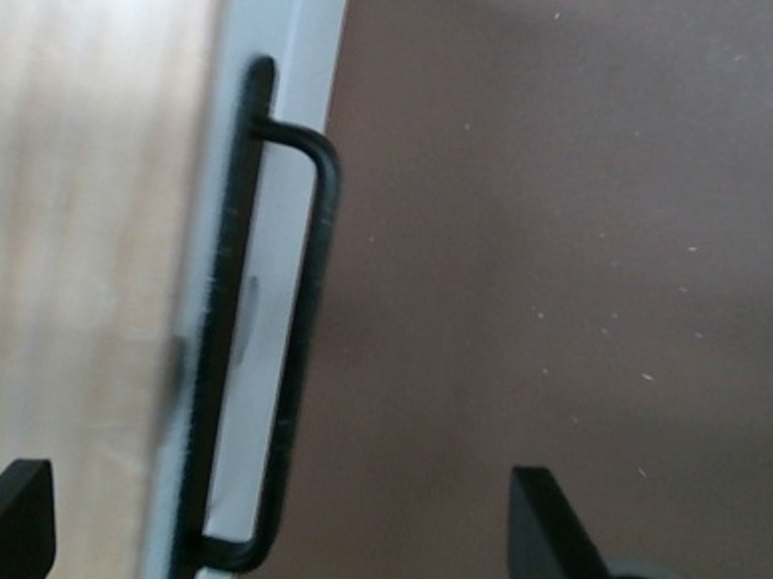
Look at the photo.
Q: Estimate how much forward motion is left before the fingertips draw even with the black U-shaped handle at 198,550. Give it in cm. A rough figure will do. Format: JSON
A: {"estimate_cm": 10}
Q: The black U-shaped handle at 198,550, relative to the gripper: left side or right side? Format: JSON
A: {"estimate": "left"}
